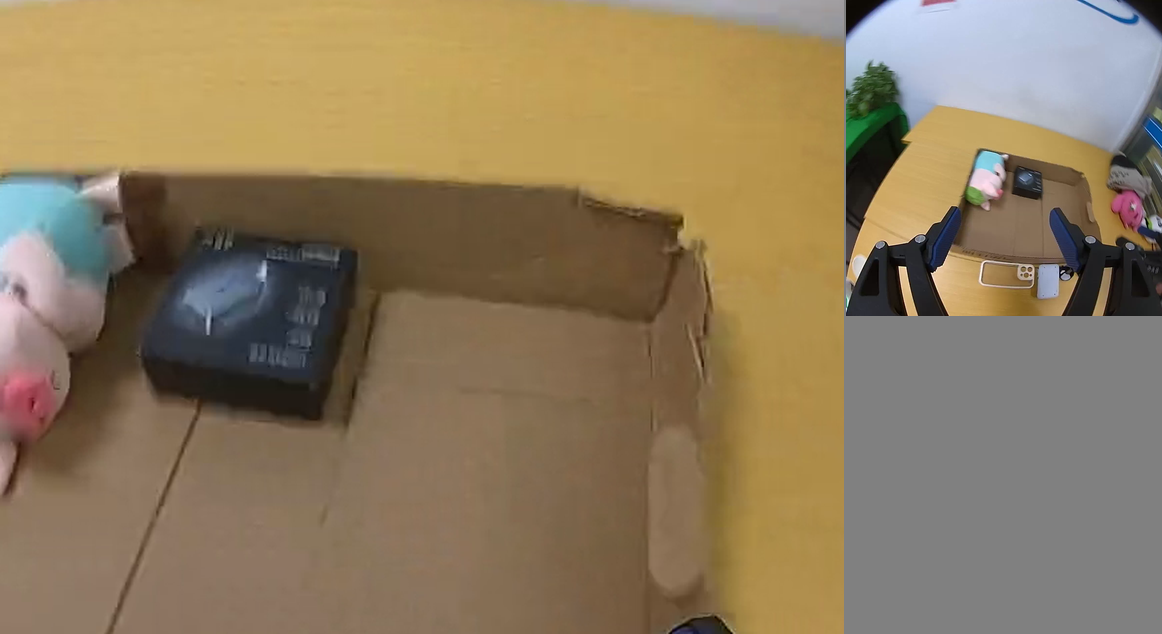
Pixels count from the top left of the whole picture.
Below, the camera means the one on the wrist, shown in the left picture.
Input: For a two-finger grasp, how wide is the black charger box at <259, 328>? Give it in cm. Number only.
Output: 11.2
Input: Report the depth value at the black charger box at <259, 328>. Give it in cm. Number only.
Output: 44.9
